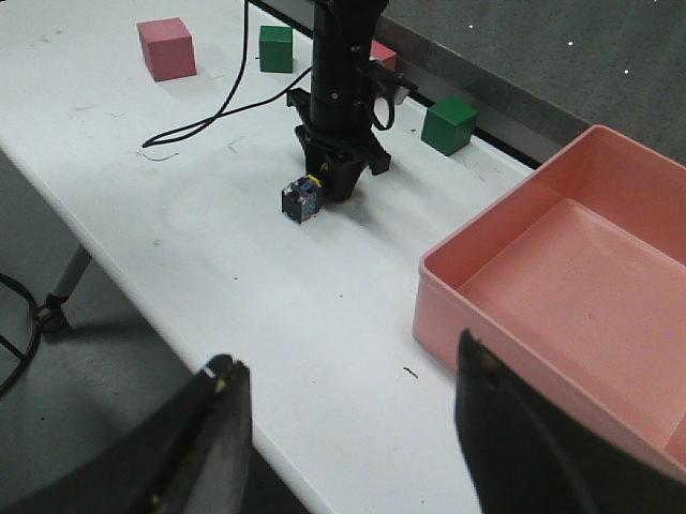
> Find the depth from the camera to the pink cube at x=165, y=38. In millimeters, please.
It's about 712 millimeters away.
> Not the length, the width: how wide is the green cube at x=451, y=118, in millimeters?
Approximately 66 millimeters.
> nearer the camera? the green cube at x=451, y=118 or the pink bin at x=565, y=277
Should be the pink bin.
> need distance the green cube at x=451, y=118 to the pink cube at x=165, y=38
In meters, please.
approx 0.395 meters
